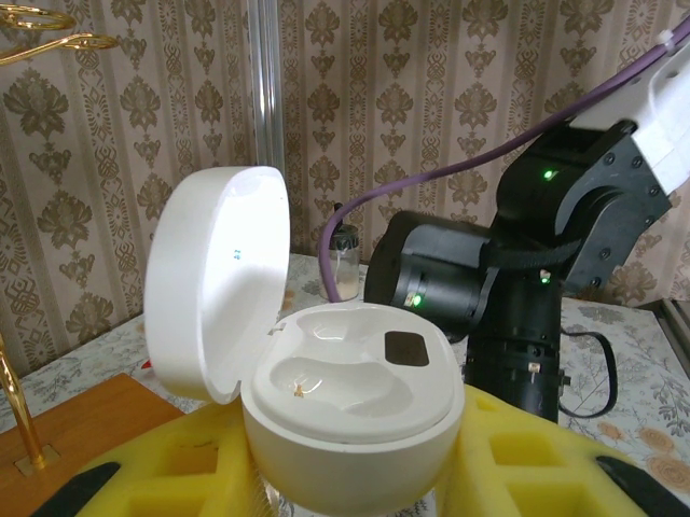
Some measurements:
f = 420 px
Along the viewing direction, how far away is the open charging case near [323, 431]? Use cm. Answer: 6.4 centimetres
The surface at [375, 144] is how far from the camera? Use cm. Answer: 78.5 centimetres
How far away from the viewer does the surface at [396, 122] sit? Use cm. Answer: 75.6 centimetres
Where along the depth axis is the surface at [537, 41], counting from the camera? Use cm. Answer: 63.2 centimetres
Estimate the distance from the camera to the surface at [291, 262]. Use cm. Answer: 82.2 centimetres
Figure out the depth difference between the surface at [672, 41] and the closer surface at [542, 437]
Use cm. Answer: 17.0 centimetres
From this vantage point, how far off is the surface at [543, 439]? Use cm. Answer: 7.0 centimetres
